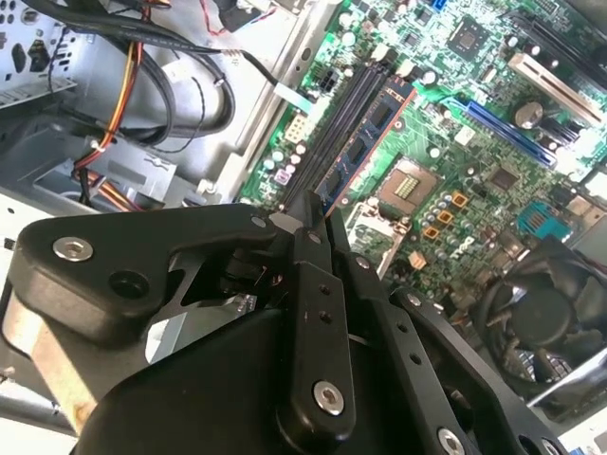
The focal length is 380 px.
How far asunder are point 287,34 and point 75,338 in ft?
0.853

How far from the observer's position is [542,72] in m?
0.255

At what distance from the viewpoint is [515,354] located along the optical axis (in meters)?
0.263

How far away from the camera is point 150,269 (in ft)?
0.241

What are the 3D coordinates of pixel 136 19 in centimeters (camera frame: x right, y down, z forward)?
(-10.3, -12.9, 23.0)

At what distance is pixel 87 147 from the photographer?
248 mm

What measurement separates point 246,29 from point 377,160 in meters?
0.138

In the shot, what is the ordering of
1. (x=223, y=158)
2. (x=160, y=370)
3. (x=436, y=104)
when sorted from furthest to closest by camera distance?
(x=223, y=158), (x=436, y=104), (x=160, y=370)

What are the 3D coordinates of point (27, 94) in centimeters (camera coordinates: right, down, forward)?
(-16.7, -8.0, 22.5)

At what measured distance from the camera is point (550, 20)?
0.828 ft

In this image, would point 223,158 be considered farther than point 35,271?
Yes

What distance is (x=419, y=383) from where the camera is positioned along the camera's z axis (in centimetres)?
7.3

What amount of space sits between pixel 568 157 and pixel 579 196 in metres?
0.033

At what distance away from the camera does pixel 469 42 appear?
10.17 inches

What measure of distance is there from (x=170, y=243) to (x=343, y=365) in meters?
0.045

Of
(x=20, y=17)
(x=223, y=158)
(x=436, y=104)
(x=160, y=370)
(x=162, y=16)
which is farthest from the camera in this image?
(x=223, y=158)

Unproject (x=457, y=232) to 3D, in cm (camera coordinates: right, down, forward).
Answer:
(13.9, 0.5, 33.6)

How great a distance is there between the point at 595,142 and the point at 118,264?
0.358 meters

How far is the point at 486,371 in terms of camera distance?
0.093 metres

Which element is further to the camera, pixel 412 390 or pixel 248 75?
pixel 248 75

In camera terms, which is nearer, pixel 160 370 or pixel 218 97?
pixel 160 370

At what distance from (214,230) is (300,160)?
0.665 ft

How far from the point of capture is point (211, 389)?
62 millimetres
